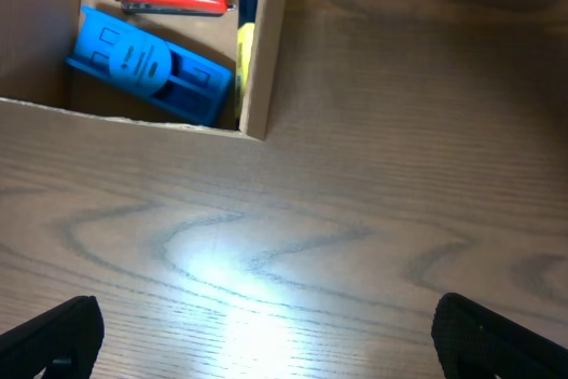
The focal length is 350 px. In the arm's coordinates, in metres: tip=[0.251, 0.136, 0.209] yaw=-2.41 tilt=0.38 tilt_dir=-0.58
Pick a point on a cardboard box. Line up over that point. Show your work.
Cardboard box: at (25, 30)
Where the gripper would land: (291, 217)
Gap right in the image ≈ -0.199 m
Gap up in the image ≈ 0.146 m
Image right, in the arm's axes = (cos(yaw), sin(yaw)) = (cos(-2.41), sin(-2.41)) = (-0.744, -0.668)
Image up, in the arm's axes = (-sin(yaw), cos(yaw)) = (0.668, -0.744)
Move = gap right * image right + gap up * image up = -0.199 * (-0.744, -0.668) + 0.146 * (0.668, -0.744) = (0.246, 0.024) m
Target = tip + move = (0.251, 0.136) + (0.246, 0.024) = (0.497, 0.160) m
Length of the move = sqrt(0.246^2 + 0.024^2) = 0.247 m
Lined up before moving (within 0.02 m)? 0.247 >= 0.02, so no
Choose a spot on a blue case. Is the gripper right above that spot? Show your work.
Blue case: at (154, 69)
Where the gripper would land: (291, 217)
Gap right in the image ≈ -0.111 m
Gap up in the image ≈ 0.124 m
Image right, in the arm's axes = (cos(yaw), sin(yaw)) = (cos(-2.41), sin(-2.41)) = (-0.744, -0.668)
Image up, in the arm's axes = (-sin(yaw), cos(yaw)) = (0.668, -0.744)
Move = gap right * image right + gap up * image up = -0.111 * (-0.744, -0.668) + 0.124 * (0.668, -0.744) = (0.165, -0.018) m
Target = tip + move = (0.251, 0.136) + (0.165, -0.018) = (0.416, 0.118) m
Length of the move = sqrt(0.165^2 + (-0.018)^2) = 0.166 m
Lined up (within 0.02 m)? 0.166 >= 0.02, so no
